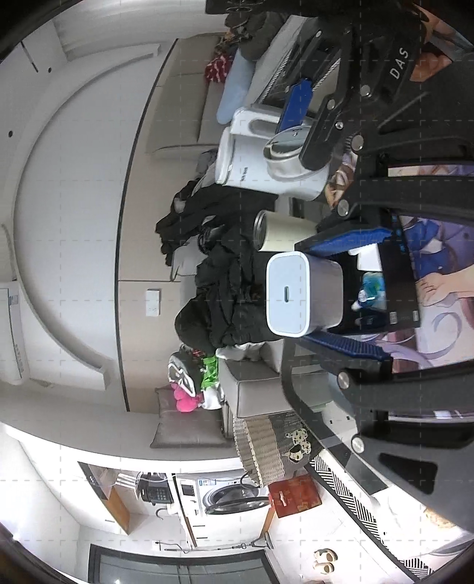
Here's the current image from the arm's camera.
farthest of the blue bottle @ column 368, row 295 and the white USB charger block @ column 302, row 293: The blue bottle
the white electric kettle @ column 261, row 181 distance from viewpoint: 41.4 centimeters
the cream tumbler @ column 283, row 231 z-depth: 41.6 centimeters
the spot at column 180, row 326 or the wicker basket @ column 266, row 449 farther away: The spot at column 180, row 326
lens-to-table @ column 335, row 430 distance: 35.9 centimeters
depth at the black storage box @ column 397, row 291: 20.7 centimeters
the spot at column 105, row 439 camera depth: 104.1 centimeters
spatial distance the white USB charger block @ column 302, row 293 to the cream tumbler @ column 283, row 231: 33.6 centimeters
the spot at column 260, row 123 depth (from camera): 35.0 centimeters
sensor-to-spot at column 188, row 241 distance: 112.0 centimeters
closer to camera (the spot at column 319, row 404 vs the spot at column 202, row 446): The spot at column 319, row 404
